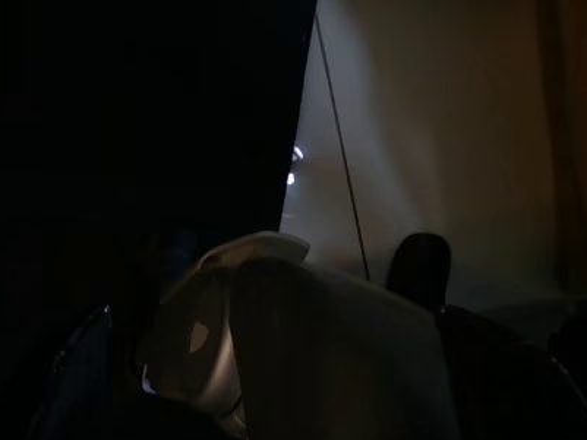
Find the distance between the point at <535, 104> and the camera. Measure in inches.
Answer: About 26.2 in.
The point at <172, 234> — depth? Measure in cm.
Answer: About 57.8 cm.
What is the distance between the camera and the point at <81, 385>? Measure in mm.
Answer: About 88 mm.
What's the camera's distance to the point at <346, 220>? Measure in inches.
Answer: About 25.2 in.
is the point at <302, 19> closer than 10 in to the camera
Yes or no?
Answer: No.
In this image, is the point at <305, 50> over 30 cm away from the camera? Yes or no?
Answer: Yes.
